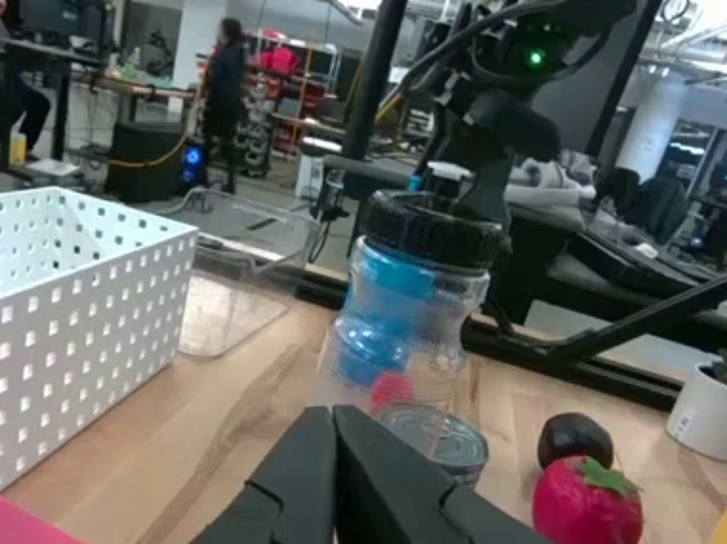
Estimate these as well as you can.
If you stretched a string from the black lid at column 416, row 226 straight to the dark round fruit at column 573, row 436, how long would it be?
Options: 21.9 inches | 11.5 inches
11.5 inches
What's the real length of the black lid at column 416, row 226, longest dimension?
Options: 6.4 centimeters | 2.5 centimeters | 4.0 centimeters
6.4 centimeters
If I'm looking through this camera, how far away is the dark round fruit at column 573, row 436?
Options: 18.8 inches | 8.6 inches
18.8 inches
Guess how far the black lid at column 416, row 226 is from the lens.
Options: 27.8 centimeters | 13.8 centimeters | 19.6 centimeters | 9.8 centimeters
27.8 centimeters
